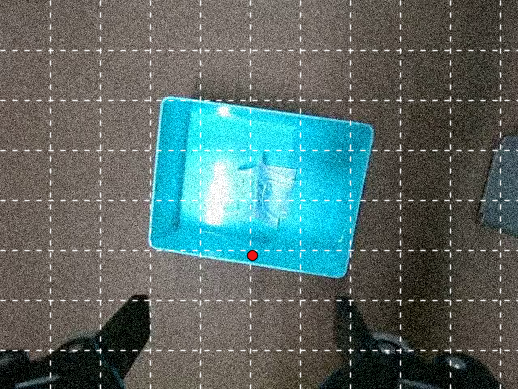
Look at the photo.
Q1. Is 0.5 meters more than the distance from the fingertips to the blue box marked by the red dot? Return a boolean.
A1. true

